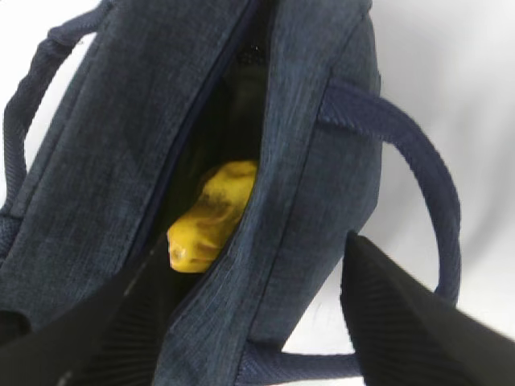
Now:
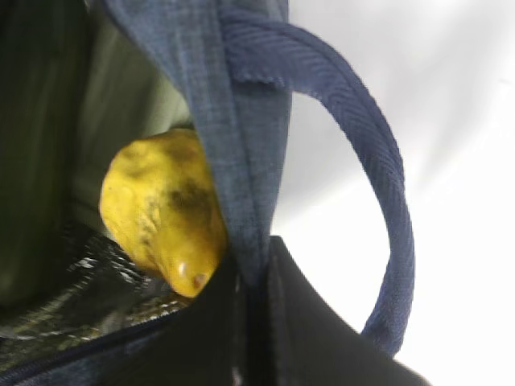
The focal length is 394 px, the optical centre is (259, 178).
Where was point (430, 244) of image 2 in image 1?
out of view
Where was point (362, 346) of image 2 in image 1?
on the gripper
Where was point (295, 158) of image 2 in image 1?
[420, 223]
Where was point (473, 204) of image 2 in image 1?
out of view
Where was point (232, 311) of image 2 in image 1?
on the gripper
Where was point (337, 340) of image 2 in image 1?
on the gripper
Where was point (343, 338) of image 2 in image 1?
on the gripper
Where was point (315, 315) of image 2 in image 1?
on the gripper
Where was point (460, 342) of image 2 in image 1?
out of view
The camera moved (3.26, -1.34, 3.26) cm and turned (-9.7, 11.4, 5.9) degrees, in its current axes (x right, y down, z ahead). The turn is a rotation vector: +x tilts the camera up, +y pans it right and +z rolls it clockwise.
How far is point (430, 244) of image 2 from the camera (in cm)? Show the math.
Match in image 1: out of view, so can't triangulate
Depth by eye ~ 25.7 cm
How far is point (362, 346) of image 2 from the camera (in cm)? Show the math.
Match in image 1: it moves with the camera, so can't triangulate
Depth by eye ~ 6.7 cm
